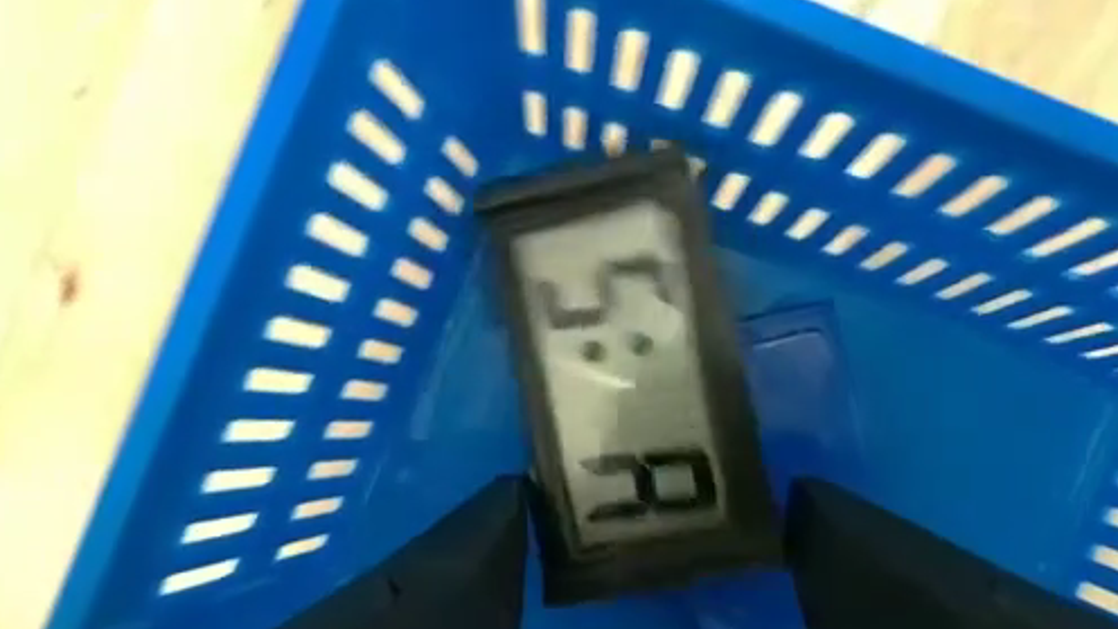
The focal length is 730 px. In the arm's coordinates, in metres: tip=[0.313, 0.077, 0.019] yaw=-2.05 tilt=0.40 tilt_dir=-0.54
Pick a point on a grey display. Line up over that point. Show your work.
Grey display: pixel (625, 388)
Spot straight below the gripper: (654, 499)
Offset right in the picture ≈ -0.005 m
Offset up in the picture ≈ 0.016 m
Picture right, in the arm's axes = (cos(yaw), sin(yaw)) = (cos(-2.05), sin(-2.05)) = (-0.461, -0.887)
Picture up, in the arm's axes = (-sin(yaw), cos(yaw)) = (0.887, -0.461)
Move = offset right × picture right + offset up × picture up = -0.005 × (-0.461, -0.887) + 0.016 × (0.887, -0.461) = (0.016, -0.003) m
Target = tip + move = (0.313, 0.077) + (0.016, -0.003) = (0.329, 0.074) m
Distance to move = √(0.016² + (-0.003)²) = 0.016 m
Lined up before the move (within 0.02 m)? 0.016 < 0.02, so yes
